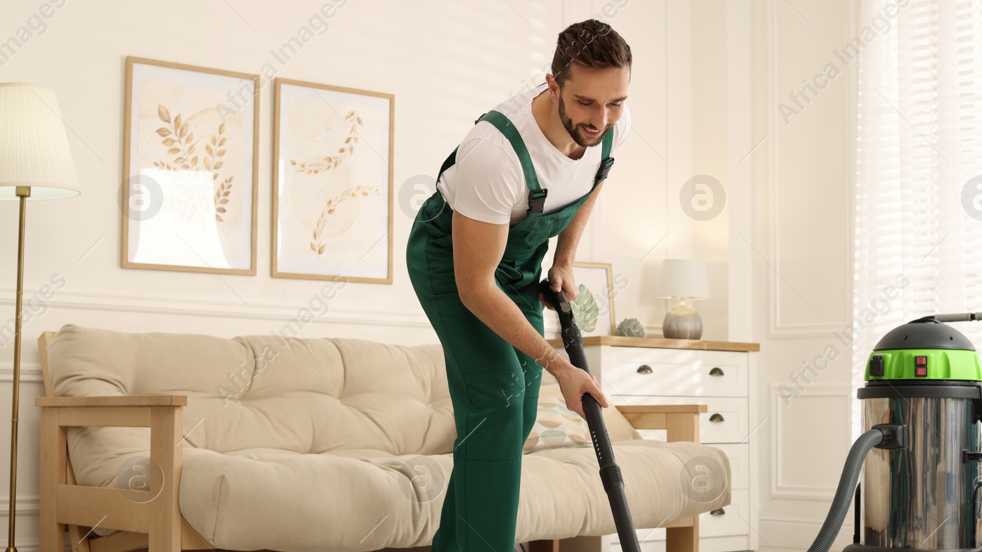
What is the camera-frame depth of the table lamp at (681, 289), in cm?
461.7
